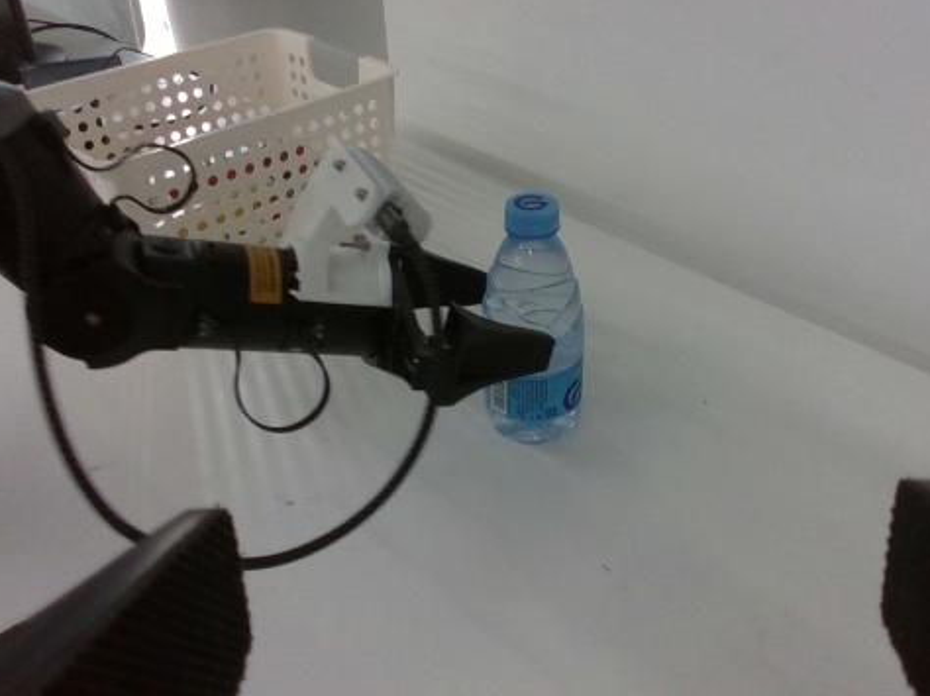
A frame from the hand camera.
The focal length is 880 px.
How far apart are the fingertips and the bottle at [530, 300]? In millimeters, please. 408
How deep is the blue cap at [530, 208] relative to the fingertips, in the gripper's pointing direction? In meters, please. 0.407
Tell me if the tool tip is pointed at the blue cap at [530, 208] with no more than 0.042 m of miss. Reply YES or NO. YES
